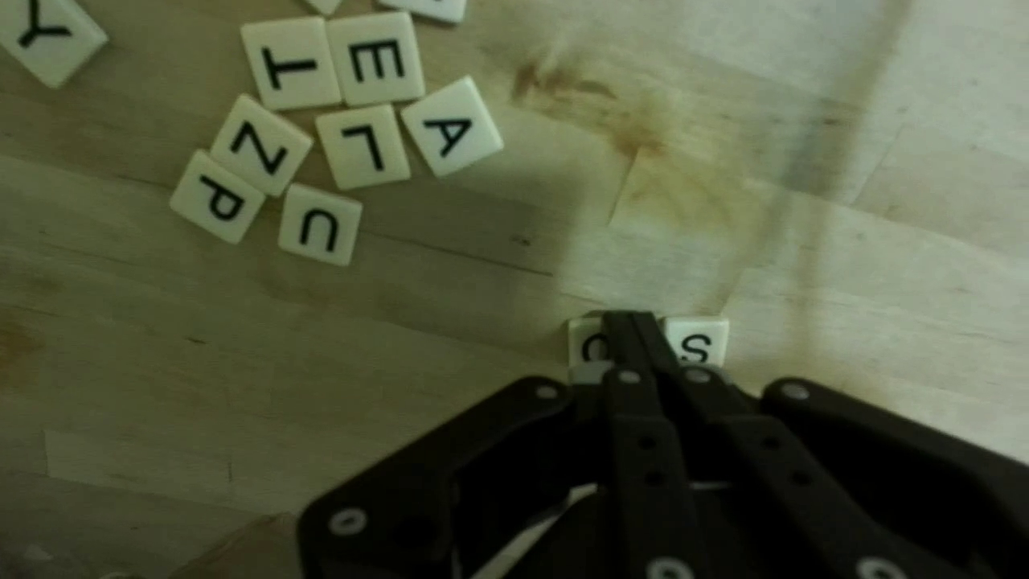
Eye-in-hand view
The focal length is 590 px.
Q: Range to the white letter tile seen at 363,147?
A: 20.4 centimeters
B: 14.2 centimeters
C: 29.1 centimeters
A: B
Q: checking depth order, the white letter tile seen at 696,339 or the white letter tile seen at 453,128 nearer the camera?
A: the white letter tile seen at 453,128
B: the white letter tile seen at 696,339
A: A
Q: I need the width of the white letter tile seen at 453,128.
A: 1.9 centimeters.
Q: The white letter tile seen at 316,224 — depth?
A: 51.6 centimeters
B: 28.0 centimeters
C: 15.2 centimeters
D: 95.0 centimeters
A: C
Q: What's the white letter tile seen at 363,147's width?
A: 1.9 centimeters.
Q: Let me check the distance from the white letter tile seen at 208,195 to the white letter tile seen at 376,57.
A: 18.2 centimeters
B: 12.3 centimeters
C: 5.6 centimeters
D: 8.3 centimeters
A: C
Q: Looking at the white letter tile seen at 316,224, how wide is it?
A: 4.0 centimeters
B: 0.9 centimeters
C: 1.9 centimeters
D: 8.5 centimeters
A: C
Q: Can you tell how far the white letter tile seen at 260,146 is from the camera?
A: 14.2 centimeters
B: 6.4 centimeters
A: A
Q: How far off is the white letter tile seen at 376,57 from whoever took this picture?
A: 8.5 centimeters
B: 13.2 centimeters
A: B
